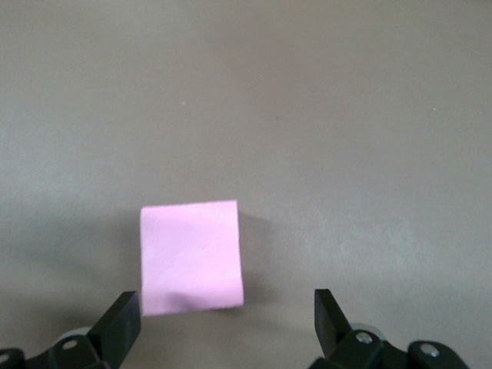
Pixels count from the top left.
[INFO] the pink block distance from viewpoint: 18.3 cm
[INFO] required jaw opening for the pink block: 5.9 cm
